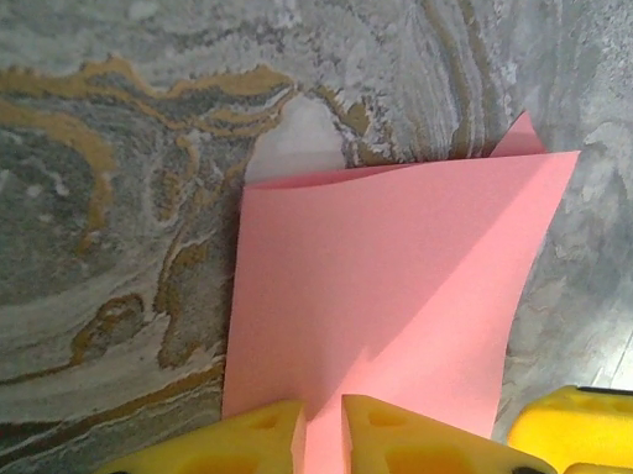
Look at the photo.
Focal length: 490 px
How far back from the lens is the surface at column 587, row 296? It's roughly 207 mm from the lens.
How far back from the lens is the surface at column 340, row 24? It's roughly 67 mm from the lens.
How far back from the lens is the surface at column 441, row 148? It's roughly 94 mm from the lens.
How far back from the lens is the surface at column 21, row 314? It's roughly 51 mm from the lens.
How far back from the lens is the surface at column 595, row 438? It's roughly 163 mm from the lens.
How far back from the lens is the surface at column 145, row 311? It's roughly 62 mm from the lens.
